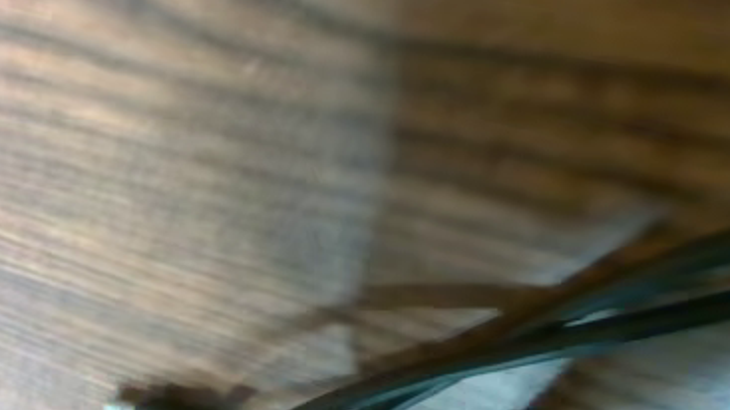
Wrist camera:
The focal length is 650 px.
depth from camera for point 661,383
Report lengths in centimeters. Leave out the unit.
7.5
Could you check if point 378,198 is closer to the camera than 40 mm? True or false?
False.
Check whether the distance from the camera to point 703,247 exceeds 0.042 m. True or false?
True.
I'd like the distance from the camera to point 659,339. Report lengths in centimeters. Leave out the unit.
7.1
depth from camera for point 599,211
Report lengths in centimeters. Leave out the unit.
6.5
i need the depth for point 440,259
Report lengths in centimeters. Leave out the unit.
7.8
